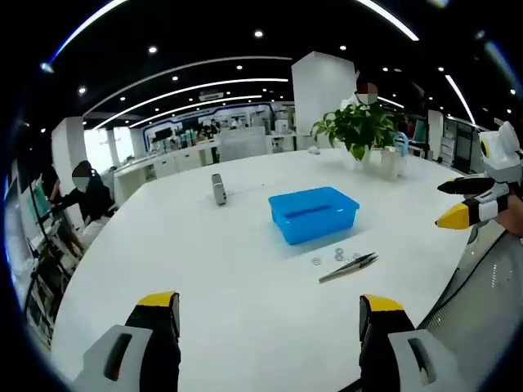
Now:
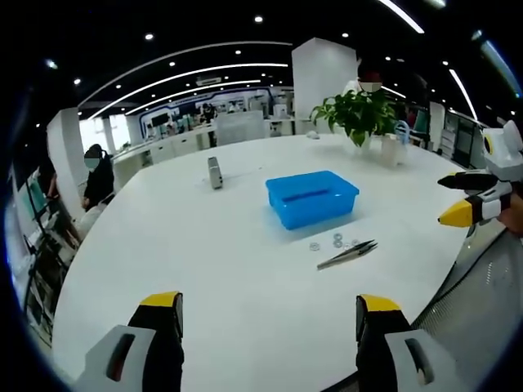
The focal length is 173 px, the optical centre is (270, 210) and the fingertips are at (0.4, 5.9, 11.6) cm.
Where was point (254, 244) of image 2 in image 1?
[257, 259]
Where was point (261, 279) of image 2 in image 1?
[264, 293]
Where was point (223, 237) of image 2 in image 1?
[227, 252]
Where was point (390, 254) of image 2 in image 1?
[391, 266]
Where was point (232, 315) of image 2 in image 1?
[234, 326]
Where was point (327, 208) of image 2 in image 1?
[328, 223]
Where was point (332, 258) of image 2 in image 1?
[334, 271]
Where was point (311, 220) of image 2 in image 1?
[313, 236]
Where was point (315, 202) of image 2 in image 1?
[316, 217]
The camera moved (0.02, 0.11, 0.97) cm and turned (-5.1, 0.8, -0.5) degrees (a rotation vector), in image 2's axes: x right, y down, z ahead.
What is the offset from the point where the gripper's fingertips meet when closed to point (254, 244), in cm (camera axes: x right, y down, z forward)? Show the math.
Match in image 1: (257, 259)
Lens distortion: small
Corrected for the turn = (257, 259) rotated by (5.1, -0.8, 0.5) degrees = (255, 243)
Parallax in x = 255 - 254 = 1 px, too small to triangulate
Estimated depth ≈ 29.3 cm
Right of the camera ≈ -2.8 cm
Down from the camera ≈ 5.9 cm
Offset = (right, down, depth) - fingertips = (-2.8, 5.9, 29.3) - (0.4, 5.9, 11.6) = (-3.2, 0.0, 17.7) cm
Is that point where the fingertips would close? no
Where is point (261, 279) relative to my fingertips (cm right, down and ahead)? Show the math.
Match in image 1: (264, 293)
Lens distortion: small
Corrected for the turn = (264, 293) rotated by (5.1, -0.8, 0.5) degrees = (261, 275)
Parallax in y = 275 - 279 = -4 px, too small to triangulate
Estimated depth ≈ 23.2 cm
Right of the camera ≈ -1.2 cm
Down from the camera ≈ 9.9 cm
Offset = (right, down, depth) - fingertips = (-1.2, 9.9, 23.2) - (0.4, 5.9, 11.6) = (-1.6, 4.0, 11.6) cm
Is that point where the fingertips would close? no
